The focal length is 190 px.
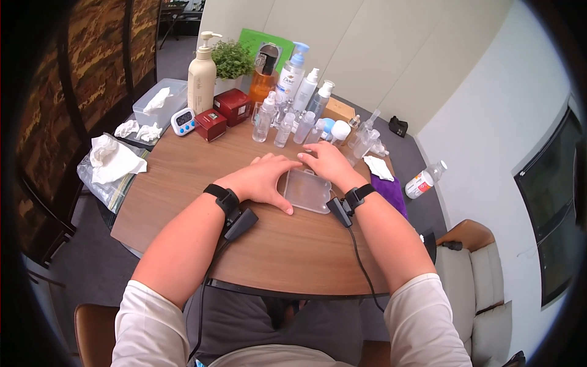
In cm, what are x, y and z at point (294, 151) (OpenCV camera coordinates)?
(-1.8, -8.8, 51.1)

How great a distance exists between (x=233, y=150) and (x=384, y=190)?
455mm

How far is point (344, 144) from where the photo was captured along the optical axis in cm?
61.1

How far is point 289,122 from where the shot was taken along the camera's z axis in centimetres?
43.6

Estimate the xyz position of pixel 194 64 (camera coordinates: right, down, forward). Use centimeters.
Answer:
(-24.4, -27.2, 31.7)

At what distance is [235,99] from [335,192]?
0.397 m

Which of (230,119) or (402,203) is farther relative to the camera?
(402,203)

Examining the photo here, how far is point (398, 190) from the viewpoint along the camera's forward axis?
1.930 feet

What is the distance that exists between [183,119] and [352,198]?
0.437 metres

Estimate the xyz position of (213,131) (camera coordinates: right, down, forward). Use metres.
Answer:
(-0.210, -0.126, 0.406)

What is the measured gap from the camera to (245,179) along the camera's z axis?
31.8 cm

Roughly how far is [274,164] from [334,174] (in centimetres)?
12.5

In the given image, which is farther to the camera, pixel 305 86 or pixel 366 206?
pixel 305 86

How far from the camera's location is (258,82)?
461mm

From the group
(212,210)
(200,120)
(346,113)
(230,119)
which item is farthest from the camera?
(346,113)

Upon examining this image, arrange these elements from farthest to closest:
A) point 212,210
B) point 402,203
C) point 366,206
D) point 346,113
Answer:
point 346,113 → point 402,203 → point 366,206 → point 212,210

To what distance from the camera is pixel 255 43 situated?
1756 millimetres

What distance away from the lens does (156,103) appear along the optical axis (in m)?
0.349

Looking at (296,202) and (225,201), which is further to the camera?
(296,202)

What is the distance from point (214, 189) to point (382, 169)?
1.697 feet

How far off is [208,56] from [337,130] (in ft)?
1.239

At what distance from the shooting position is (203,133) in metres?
0.428

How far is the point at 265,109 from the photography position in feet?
1.331
